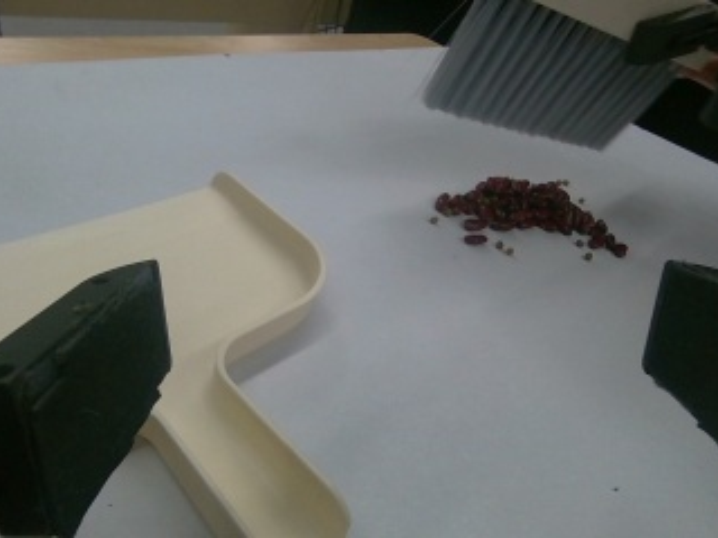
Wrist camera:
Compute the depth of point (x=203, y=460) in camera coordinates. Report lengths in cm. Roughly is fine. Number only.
15

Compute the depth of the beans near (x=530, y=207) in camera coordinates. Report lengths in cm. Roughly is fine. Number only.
33

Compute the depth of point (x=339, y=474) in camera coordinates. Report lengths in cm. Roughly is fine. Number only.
16

